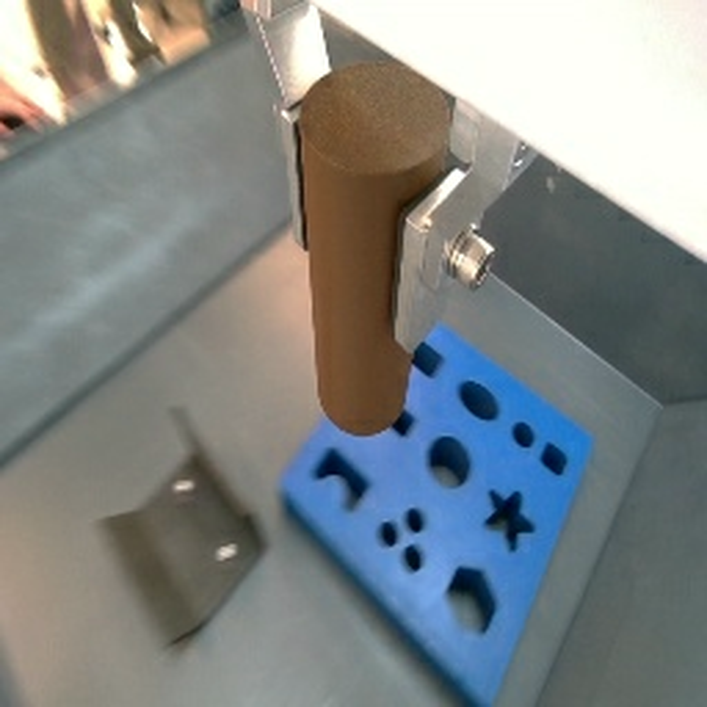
Estimate how far from the lens the spot at pixel (40, 553) is. Use inches. Number only. -> 17.1
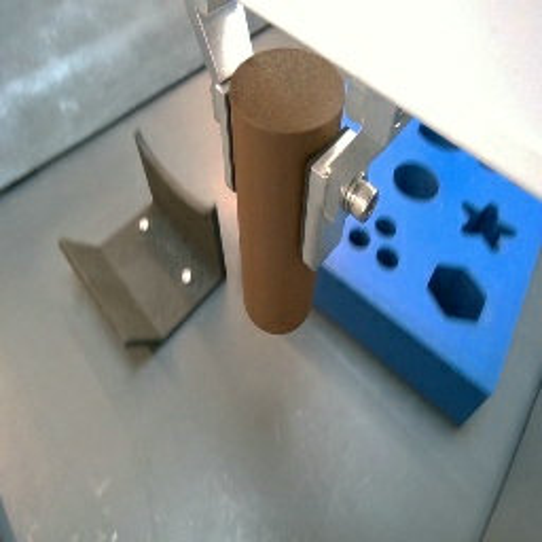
Estimate how far from the lens the spot at pixel (274, 293) is. Use inches. Number only. -> 6.0
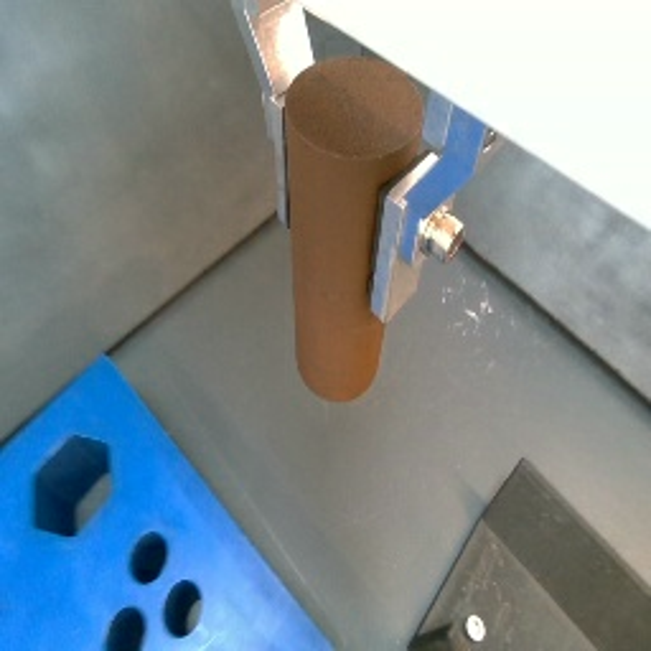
Estimate how far from the lens the spot at pixel (311, 537) is. Use inches. Number only. -> 10.0
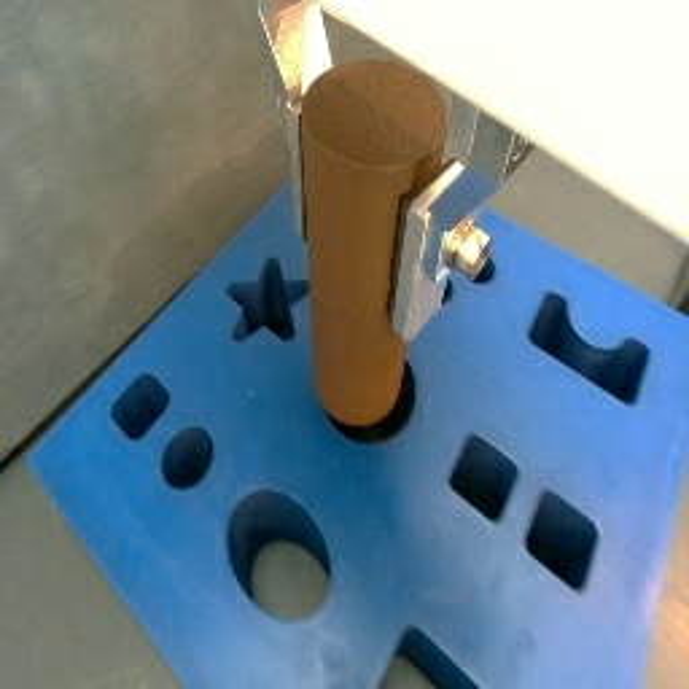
Estimate how far from the lens the spot at pixel (671, 623) is. Use inches. Number only. -> 7.5
